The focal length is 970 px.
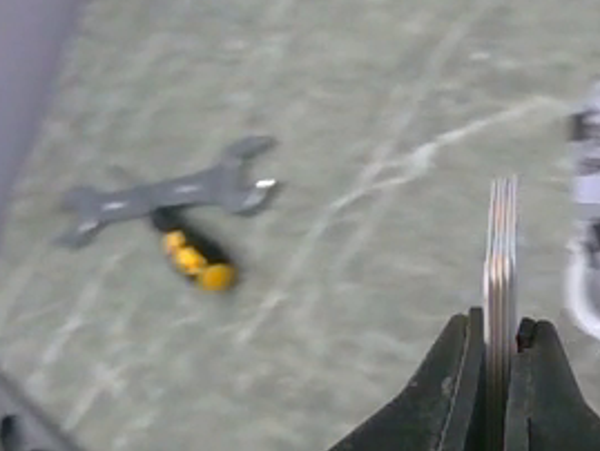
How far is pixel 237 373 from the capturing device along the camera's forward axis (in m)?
0.592

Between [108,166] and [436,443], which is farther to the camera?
[108,166]

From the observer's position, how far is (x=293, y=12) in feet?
2.037

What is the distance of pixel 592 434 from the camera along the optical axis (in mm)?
91

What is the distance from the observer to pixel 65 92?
0.802 meters

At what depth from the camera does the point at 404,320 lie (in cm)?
50.5

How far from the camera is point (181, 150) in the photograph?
0.676 metres

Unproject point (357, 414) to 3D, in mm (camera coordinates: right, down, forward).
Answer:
(32, 99, 516)

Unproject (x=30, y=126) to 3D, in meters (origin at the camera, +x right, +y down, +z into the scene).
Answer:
(-0.211, -0.081, 0.860)

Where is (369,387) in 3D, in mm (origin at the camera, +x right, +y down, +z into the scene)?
(37, 85, 514)

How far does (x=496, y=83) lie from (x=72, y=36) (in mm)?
426

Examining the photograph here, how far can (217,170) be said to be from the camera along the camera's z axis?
63.4 cm

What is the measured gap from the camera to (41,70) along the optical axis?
2.783ft

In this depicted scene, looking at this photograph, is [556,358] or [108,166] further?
[108,166]

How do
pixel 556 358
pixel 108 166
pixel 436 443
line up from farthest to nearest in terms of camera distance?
pixel 108 166 → pixel 556 358 → pixel 436 443

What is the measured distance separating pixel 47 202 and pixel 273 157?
0.245 m

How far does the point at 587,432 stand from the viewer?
92 mm

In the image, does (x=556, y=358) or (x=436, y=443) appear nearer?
(x=436, y=443)

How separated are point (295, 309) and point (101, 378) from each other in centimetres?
18.6

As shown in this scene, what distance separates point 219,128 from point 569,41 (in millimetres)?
264

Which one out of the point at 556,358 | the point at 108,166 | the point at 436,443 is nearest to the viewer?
the point at 436,443

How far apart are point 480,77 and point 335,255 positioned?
0.130m

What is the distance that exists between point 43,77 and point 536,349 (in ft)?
2.539
